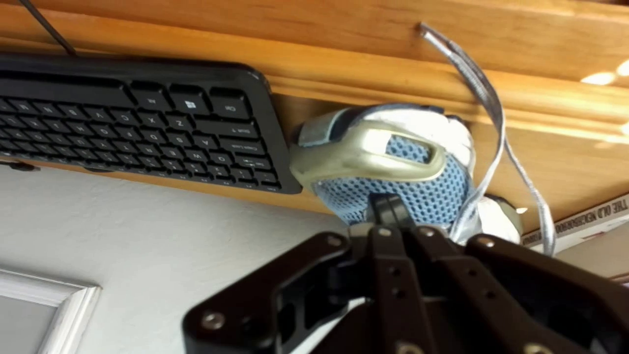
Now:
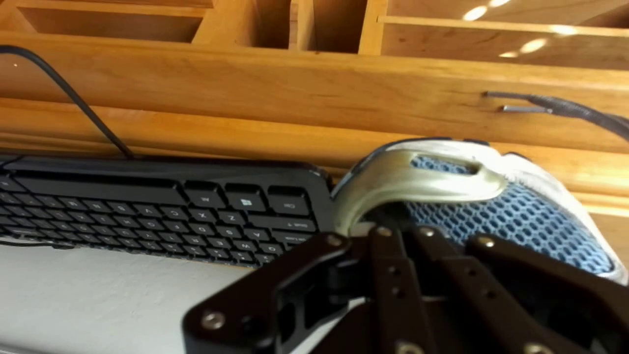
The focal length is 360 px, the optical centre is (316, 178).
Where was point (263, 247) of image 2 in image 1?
[213, 157]
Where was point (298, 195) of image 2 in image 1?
[237, 97]
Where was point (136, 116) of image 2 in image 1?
[82, 21]
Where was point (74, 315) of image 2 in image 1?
[37, 234]
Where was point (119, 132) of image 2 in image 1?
[64, 33]
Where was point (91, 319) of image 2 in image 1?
[54, 237]
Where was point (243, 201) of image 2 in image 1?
[187, 103]
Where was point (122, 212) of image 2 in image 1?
[74, 117]
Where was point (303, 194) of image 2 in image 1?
[243, 97]
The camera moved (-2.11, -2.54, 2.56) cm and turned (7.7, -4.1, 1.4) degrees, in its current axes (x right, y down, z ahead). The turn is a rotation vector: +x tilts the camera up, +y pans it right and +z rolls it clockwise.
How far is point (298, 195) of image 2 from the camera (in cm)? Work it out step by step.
Match in image 1: (237, 97)
Lens distortion: small
With the camera's turn undone = (237, 97) rotated by (-7.7, 4.1, -1.4) degrees = (264, 149)
Disparity in y = 149 - 195 = -46 px
Pixels from centre = 149 - 178 = -29 px
Depth = (focal length * move down - pixels from centre * move ahead) / disparity = (360 * (-2.54) - (-29) * 2.56) / (-46) = (-914.4 - (-74.24)) / (-46) = -840.16 / (-46) = 18.3 cm
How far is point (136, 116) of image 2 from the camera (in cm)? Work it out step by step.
Match in image 1: (82, 21)
Lens distortion: small
With the camera's turn undone = (82, 21) rotated by (-7.7, 4.1, -1.4) degrees = (124, 86)
Disparity in y = 86 - 116 = -30 px
Pixels from centre = 86 - 178 = -92 px
Depth = (focal length * move down - pixels from centre * move ahead) / disparity = (360 * (-2.54) - (-92) * 2.56) / (-30) = (-914.4 - (-235.52)) / (-30) = -678.88 / (-30) = 22.6 cm
